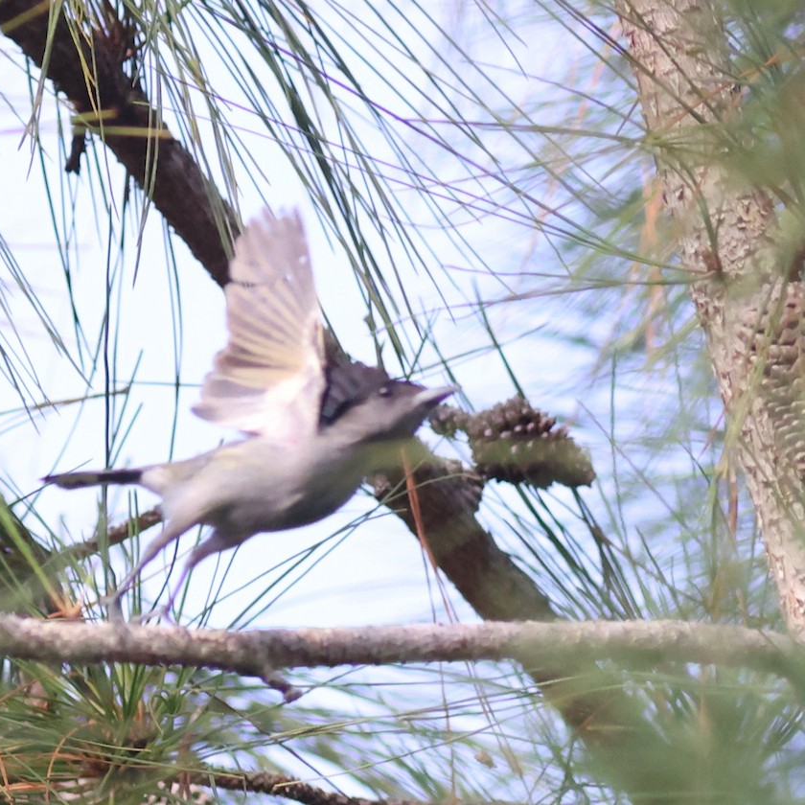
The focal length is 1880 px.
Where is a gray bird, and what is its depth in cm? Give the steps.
Pixel: (275, 412)
Edge pixels: (168, 609), (299, 218)
Apparent size = √((299 − 168)² + (609 − 218)²) = 412 px
Physical size ≈ 14.0 cm
Depth = focal length × physical size ÷ apparent size = 1880 × 14.0 ÷ 412 = 63.9 cm
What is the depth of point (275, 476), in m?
0.634
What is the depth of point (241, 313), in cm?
64.3
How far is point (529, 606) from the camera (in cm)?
73.1
